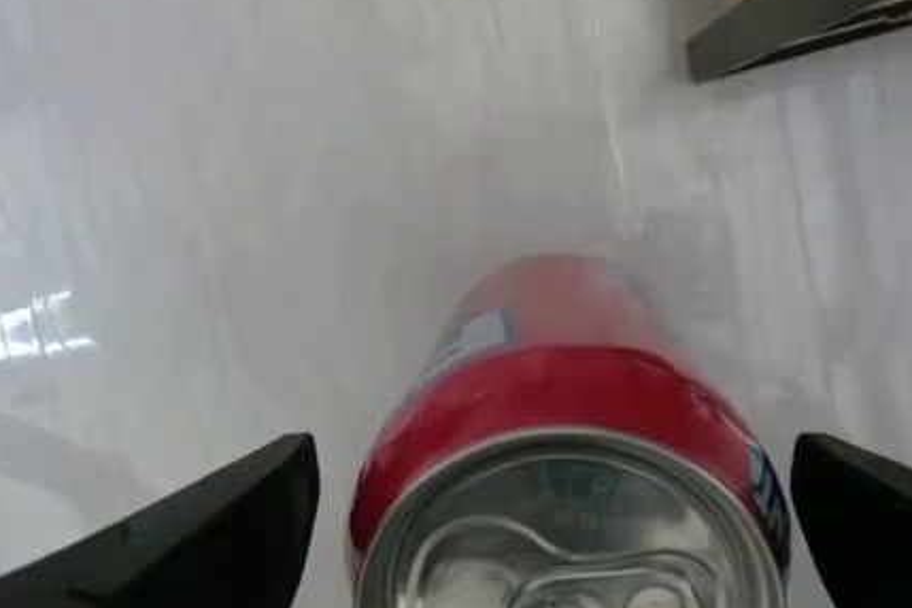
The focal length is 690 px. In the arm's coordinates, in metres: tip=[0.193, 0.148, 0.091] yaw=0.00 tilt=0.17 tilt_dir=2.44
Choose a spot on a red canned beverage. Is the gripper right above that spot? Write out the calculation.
Red canned beverage: pixel (568, 524)
Going straight down, the gripper lands at: (564, 469)
Gap right in the image: about 0.001 m
Gap up in the image: about 0.002 m
Image right, in the arm's axes = (cos(yaw), sin(yaw)) = (cos(0.00), sin(0.00)) = (1.000, 0.000)
Image up, in the arm's axes = (-sin(yaw), cos(yaw)) = (0.000, 1.000)
Move = gap right * image right + gap up * image up = 0.001 * (1.000, 0.000) + 0.002 * (0.000, 1.000) = (0.001, 0.002) m
Target = tip + move = (0.193, 0.148) + (0.001, 0.002) = (0.194, 0.150) m
Length of the move = sqrt(0.001^2 + 0.002^2) = 0.002 m
Lined up (within 0.02 m)? 0.002 < 0.02, so yes
